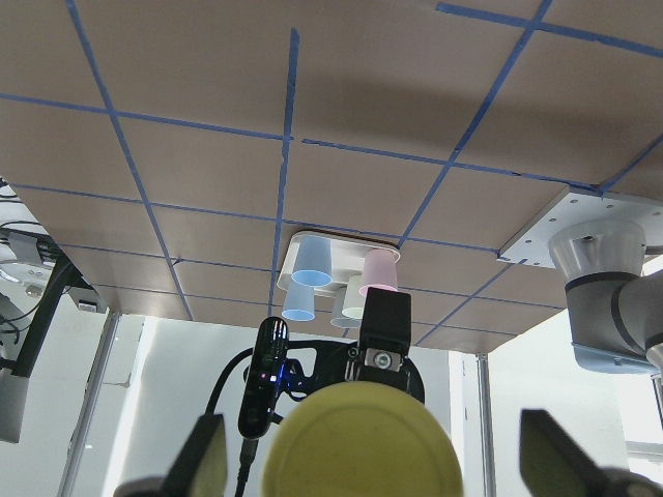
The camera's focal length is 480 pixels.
**Determine whether the spot at pixel x=67, y=225 is positioned farther from the camera than the spot at pixel x=600, y=195. (Y/N)**
Y

**Determine whether the spot at pixel x=589, y=230 is positioned farther from the camera than the spot at pixel x=476, y=398. (Y/N)**
N

**Determine whether the spot at pixel x=105, y=66 is positioned farther from the camera than the spot at pixel x=348, y=315. (Y/N)**
N

**Looking at this photo, what's the depth of the spot at pixel x=385, y=308? Measure in m. Roughly is fine.**
About 0.29 meters.

**How far is the spot at pixel x=600, y=195 located from the spot at pixel x=589, y=230? Measure in m. Roughly is fine.**
They're about 0.08 meters apart.

